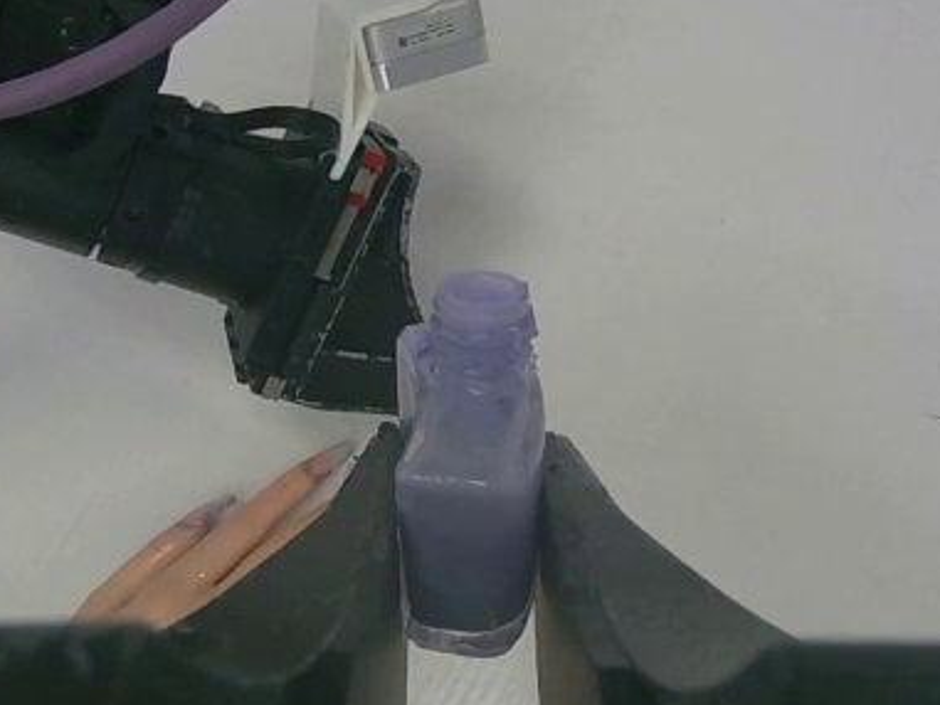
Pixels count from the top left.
The length of the likely slippery purple bottle is about 5.1 centimeters.
To grasp the likely slippery purple bottle, the gripper must open about 1.8 centimeters.
The camera depth at the likely slippery purple bottle is 11.6 centimeters.
